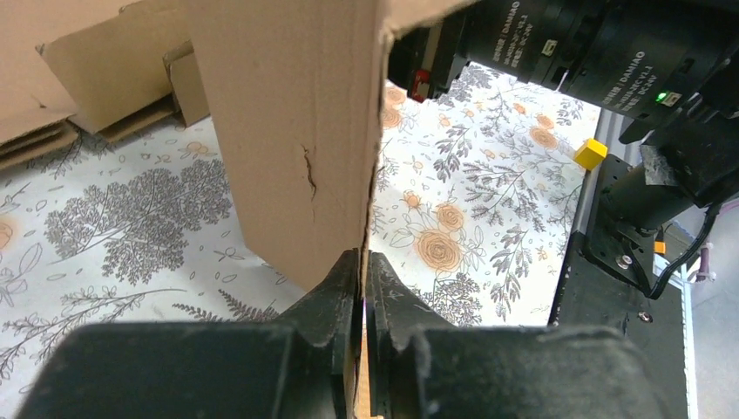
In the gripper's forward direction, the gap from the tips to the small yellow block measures 27.0 cm.
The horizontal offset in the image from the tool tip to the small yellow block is 27.2 cm right.
